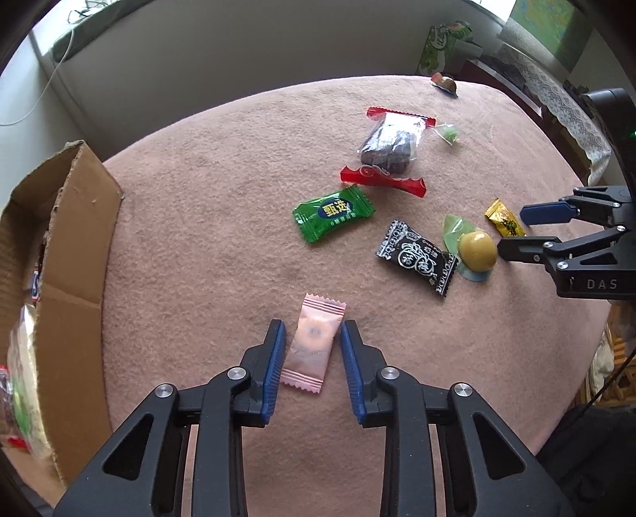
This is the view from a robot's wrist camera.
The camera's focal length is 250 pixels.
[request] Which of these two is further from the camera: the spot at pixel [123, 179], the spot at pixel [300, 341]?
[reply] the spot at pixel [123, 179]
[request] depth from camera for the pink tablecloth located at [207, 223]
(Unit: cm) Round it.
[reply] 14cm
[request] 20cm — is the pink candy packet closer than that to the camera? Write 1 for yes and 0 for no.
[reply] 1
